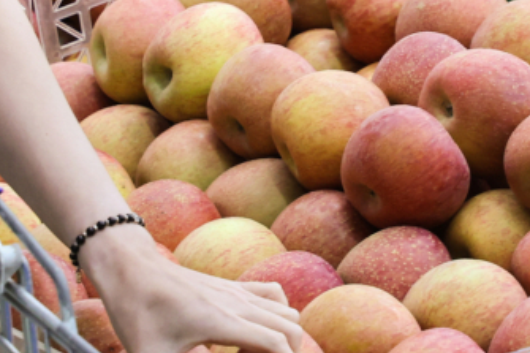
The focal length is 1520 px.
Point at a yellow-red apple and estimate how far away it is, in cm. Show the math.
Location: (321, 122)
Opposite edges: (293, 173), (350, 73)
Size in the image = √((350 − 293)² + (173 − 73)²) = 115 px
Actual size ≈ 8.4 cm
Distance = focal length × actual size / size in the image = 1520 × 8.4 / 115 = 111.0 cm
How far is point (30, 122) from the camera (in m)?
0.814
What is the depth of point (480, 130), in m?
1.083
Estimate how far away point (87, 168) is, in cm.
80.6
